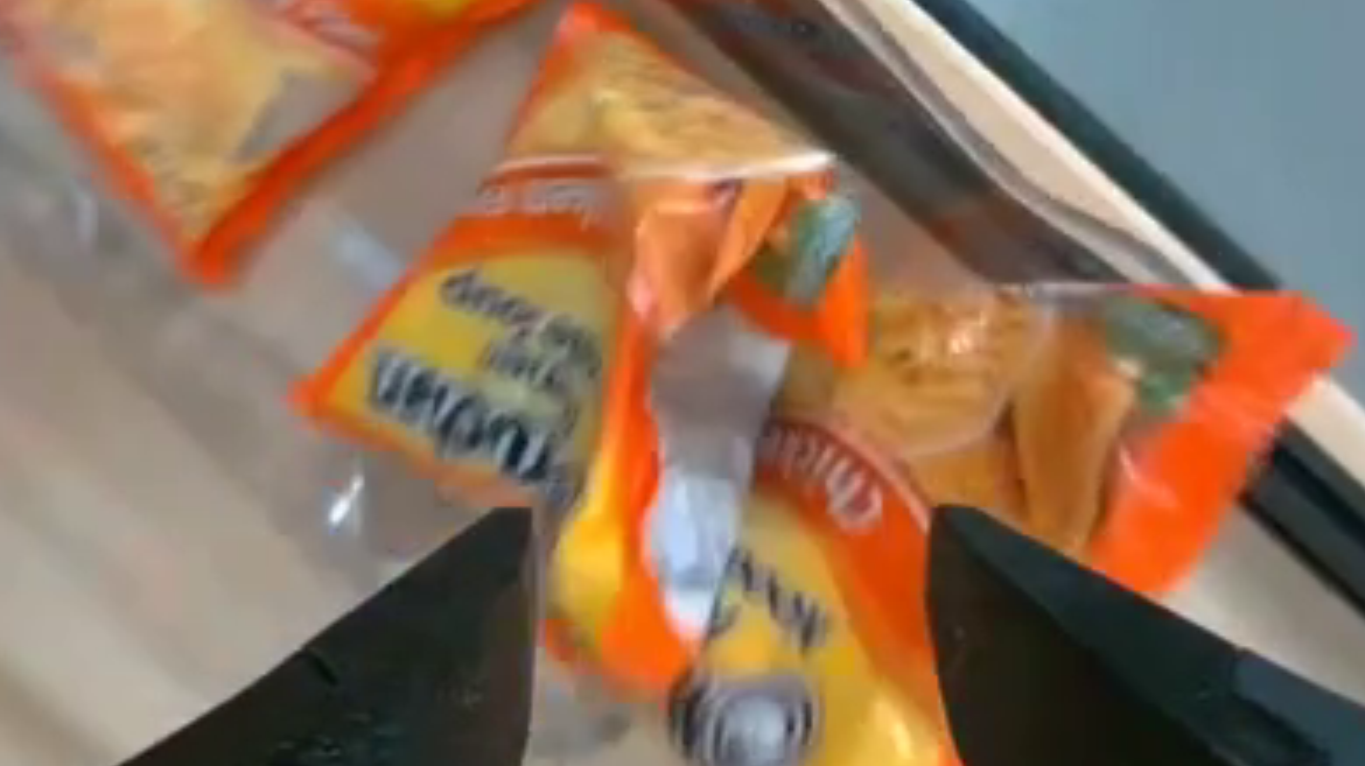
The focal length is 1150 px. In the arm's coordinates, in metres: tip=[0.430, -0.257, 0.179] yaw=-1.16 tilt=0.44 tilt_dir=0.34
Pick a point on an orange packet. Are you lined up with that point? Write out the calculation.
Orange packet: pixel (659, 456)
Spot straight below the gripper: (703, 530)
Error right in the picture ~ -0.007 m
Error up in the picture ~ 0.012 m
Picture right, in the arm's axes = (cos(yaw), sin(yaw)) = (cos(-1.16), sin(-1.16)) = (0.399, -0.917)
Picture up, in the arm's axes = (-sin(yaw), cos(yaw)) = (0.917, 0.399)
Move = error right * picture right + error up * picture up = -0.007 * (0.399, -0.917) + 0.012 * (0.917, 0.399) = (0.008, 0.011) m
New position = tip + move = (0.430, -0.257) + (0.008, 0.011) = (0.438, -0.246) m
Length of the move = sqrt(0.008**2 + 0.011**2) = 0.014 m
Lined up (within 0.02 m)? 0.014 < 0.02, so yes
